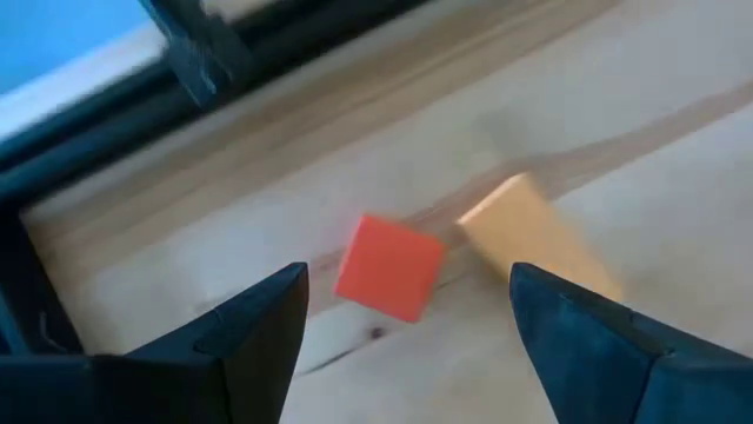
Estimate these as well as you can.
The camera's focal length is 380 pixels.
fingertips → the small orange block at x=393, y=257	3.6 cm
